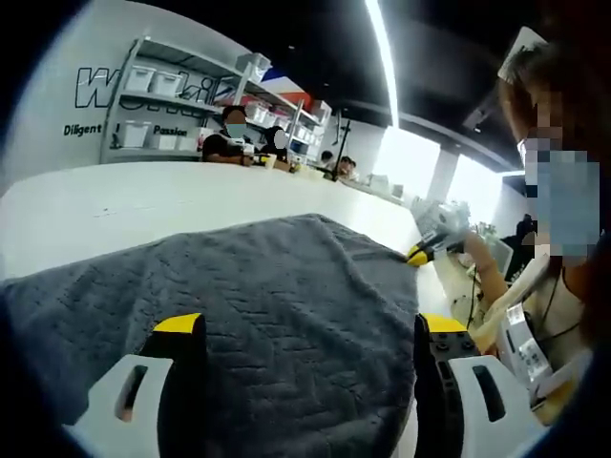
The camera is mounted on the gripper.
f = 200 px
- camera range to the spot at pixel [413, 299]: 0.272 m.
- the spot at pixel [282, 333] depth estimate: 0.157 m.
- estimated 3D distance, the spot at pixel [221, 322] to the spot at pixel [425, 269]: 0.436 m.
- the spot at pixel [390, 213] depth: 1.095 m.
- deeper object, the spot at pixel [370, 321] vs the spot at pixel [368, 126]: The spot at pixel [368, 126].
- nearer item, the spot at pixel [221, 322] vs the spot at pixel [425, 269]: The spot at pixel [221, 322].
